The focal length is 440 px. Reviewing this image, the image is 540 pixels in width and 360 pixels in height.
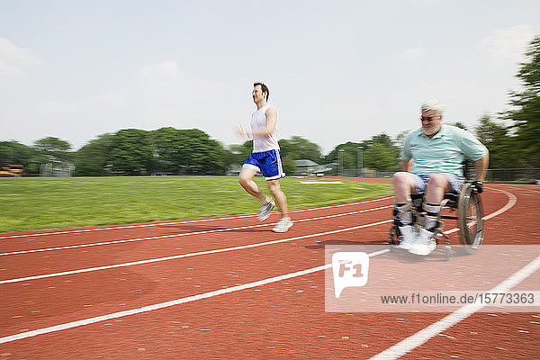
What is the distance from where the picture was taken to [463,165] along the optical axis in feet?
15.9

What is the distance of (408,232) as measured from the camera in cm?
445

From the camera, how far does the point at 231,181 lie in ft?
91.2

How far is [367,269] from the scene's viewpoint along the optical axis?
3.82 m

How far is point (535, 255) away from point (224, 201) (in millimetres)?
9473

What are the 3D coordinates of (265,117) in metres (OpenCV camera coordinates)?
(-0.07, -0.92, 6.43)

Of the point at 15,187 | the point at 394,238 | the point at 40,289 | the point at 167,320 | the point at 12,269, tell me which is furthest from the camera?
the point at 15,187

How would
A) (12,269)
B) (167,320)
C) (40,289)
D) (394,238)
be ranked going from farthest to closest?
(394,238), (12,269), (40,289), (167,320)

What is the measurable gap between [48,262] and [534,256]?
4.92 m

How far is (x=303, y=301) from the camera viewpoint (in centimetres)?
303

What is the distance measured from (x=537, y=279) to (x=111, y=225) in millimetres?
6654

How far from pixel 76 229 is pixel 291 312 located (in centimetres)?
556

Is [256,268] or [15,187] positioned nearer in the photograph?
[256,268]

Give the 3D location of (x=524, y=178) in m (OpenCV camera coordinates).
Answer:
(22.29, -0.12, 38.16)

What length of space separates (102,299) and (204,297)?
0.76 meters

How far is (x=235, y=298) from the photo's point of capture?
3158mm

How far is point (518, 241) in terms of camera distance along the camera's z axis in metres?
5.07

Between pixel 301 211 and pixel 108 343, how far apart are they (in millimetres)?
7415

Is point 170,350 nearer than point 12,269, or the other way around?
point 170,350

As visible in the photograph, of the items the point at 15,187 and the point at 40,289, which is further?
the point at 15,187

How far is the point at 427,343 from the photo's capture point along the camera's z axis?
89.2 inches

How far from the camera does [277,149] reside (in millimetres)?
6637

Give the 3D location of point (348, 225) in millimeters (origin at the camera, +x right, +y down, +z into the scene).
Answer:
(1262, 729, 6977)
